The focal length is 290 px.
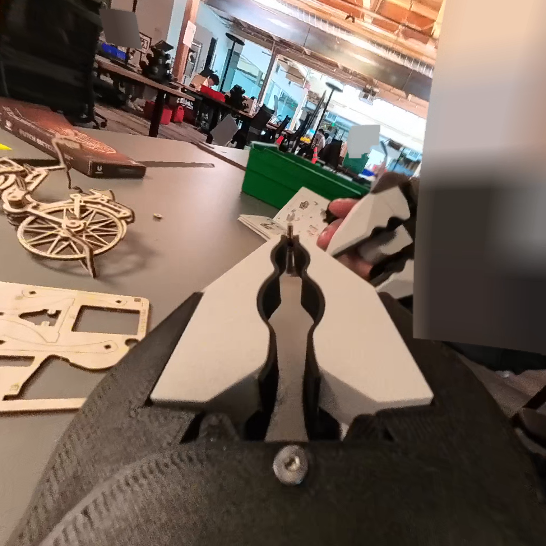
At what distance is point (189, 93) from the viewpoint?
467.5 cm

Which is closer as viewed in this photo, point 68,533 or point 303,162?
point 68,533

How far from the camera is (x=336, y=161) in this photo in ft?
13.94

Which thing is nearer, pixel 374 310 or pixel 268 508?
pixel 268 508

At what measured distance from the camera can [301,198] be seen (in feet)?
1.72

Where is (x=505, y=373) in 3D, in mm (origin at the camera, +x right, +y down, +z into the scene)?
(1650, 700, 1930)

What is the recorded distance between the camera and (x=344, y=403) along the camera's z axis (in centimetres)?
6.8

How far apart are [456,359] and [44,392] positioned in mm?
181

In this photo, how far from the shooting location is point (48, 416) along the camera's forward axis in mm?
143

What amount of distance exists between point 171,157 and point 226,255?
0.41 meters

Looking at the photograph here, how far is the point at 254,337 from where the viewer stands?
0.263 feet

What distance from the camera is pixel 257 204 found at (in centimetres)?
58.7

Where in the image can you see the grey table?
(189, 191)

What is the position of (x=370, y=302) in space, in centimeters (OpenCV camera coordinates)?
(3.1, 0.9, 9.0)

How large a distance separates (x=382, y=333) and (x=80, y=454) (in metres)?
0.07

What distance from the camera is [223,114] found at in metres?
4.58

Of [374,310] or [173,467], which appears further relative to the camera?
[374,310]

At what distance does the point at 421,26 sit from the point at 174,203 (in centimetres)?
644.7
